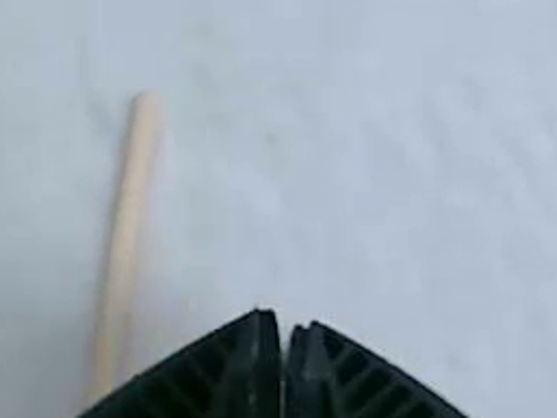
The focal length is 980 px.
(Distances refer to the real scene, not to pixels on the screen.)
Measured point to point, the spot at pixel (484, 343) and the spot at pixel (120, 269) are seven centimetres apart.
Measured point to point, the spot at pixel (410, 260) and the spot at pixel (482, 63) are four centimetres apart.
Measured point to point, the spot at pixel (503, 85) and the spot at pixel (373, 232) are four centimetres apart.
Relative to the camera, the spot at pixel (410, 260) sits at a depth of twenty centimetres.
The estimated depth of the spot at pixel (555, 126) from the camera is twenty centimetres.
The spot at pixel (373, 232) is at a depth of twenty centimetres.
